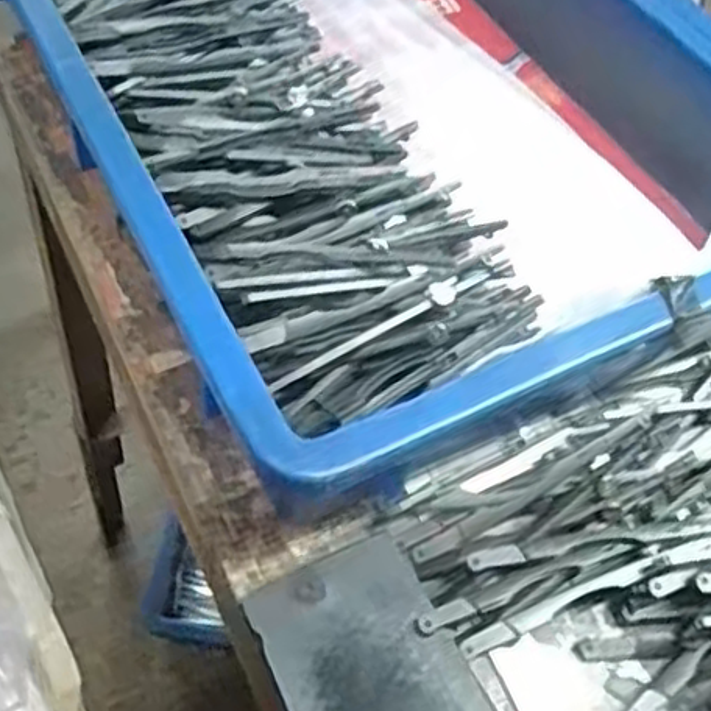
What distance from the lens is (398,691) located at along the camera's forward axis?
31.3 centimetres

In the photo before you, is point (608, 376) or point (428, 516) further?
point (608, 376)

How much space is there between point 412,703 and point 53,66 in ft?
0.88

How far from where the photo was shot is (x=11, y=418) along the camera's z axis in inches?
40.78

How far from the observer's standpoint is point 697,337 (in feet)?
1.38

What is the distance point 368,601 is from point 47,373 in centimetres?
81.8

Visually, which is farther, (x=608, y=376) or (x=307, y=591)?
(x=608, y=376)

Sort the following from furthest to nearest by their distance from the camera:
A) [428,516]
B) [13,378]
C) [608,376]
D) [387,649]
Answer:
[13,378]
[608,376]
[428,516]
[387,649]

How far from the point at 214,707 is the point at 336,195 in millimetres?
672

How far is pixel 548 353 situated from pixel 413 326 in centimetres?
4.6

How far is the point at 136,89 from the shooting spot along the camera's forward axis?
0.39 meters

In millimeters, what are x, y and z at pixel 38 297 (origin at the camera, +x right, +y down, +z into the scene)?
(-387, -72, 1128)

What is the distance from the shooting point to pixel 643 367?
411 millimetres

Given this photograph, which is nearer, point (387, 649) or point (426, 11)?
point (387, 649)

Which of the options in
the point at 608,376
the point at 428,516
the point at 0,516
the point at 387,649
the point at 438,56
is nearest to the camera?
the point at 387,649

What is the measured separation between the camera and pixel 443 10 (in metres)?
0.54

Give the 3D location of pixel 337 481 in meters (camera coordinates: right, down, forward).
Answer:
(-0.006, 0.037, 0.286)

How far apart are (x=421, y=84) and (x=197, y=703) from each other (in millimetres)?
646

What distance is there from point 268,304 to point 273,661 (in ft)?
0.39

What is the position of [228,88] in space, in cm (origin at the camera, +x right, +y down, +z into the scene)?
(-5.4, -11.3, 38.7)

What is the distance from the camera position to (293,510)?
14.16 inches

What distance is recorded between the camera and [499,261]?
0.34m

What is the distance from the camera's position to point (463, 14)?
53.8cm
